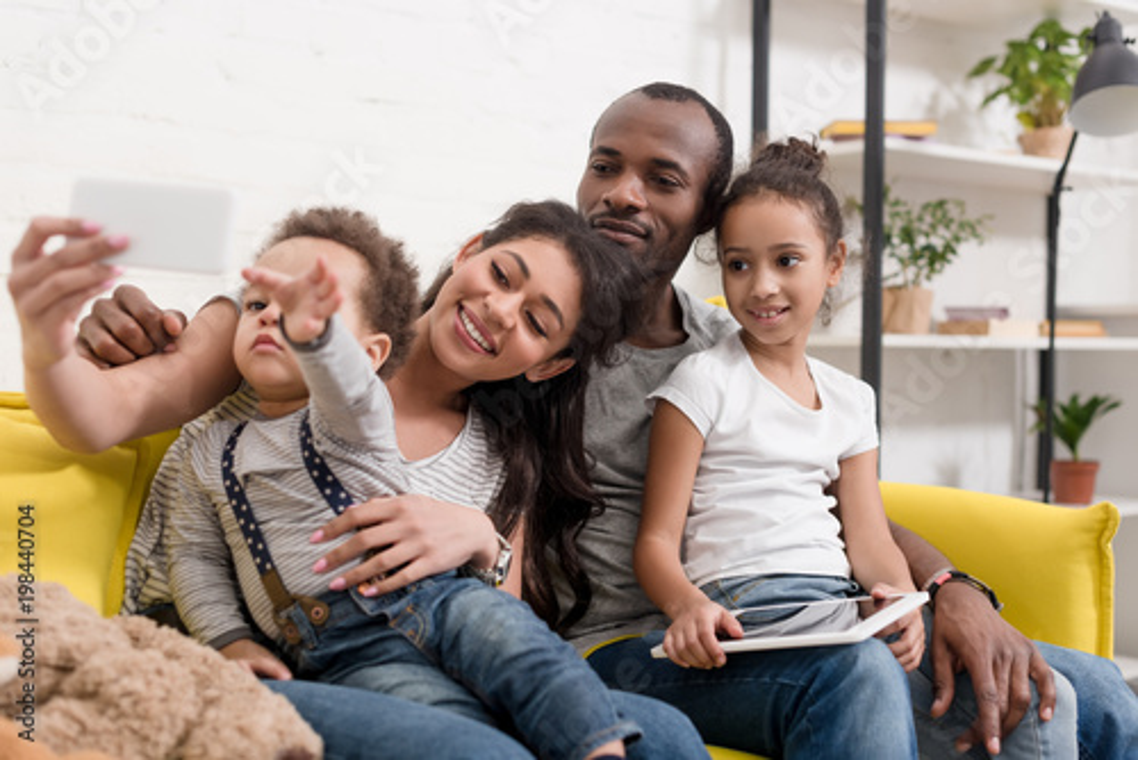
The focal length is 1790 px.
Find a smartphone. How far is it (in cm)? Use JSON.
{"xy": [160, 221], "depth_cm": 134.2}
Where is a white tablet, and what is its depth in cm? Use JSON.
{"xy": [818, 622], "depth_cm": 170.6}
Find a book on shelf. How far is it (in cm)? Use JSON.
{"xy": [891, 128], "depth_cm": 279.6}
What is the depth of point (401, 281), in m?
1.654
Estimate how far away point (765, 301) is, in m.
1.820
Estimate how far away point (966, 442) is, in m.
3.260
